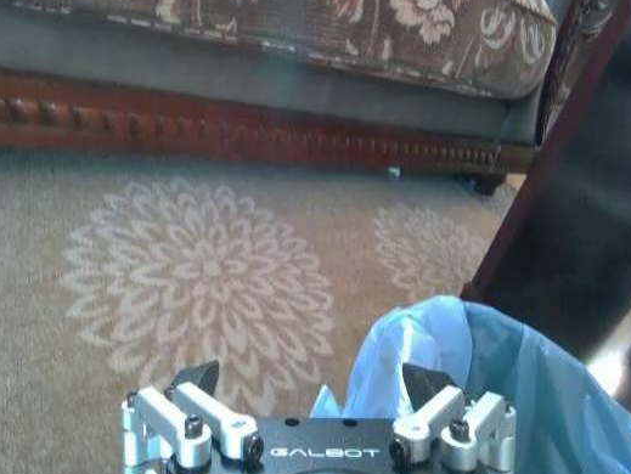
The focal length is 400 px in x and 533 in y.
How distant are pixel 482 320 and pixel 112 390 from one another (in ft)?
1.367

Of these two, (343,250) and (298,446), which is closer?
(298,446)

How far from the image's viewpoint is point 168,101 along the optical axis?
0.664 metres

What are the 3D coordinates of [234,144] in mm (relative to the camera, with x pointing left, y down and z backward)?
(158, -135, -758)

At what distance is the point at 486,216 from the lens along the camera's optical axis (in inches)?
50.85

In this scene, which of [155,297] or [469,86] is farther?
[469,86]

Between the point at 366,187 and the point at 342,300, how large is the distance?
42.3 cm

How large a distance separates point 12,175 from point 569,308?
939 millimetres

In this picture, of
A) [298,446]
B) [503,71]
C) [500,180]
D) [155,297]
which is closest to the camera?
[298,446]

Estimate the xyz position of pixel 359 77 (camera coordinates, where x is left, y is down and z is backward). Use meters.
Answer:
(-0.092, -0.255, -0.852)

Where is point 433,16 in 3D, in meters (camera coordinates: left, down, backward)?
(-0.229, -0.323, -0.788)

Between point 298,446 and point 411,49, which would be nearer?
point 298,446

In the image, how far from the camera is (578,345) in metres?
0.660

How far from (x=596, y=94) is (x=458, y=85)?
327 millimetres

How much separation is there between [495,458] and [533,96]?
4.219 feet

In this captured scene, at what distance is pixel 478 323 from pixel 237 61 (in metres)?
0.535

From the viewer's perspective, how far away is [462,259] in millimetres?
1030

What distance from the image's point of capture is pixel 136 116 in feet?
2.089

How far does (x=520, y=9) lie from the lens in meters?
0.949

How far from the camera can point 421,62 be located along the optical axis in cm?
80.8

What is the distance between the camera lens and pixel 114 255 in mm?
607

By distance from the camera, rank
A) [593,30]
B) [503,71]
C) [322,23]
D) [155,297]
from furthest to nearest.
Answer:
1. [593,30]
2. [503,71]
3. [322,23]
4. [155,297]

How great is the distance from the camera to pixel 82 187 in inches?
26.91
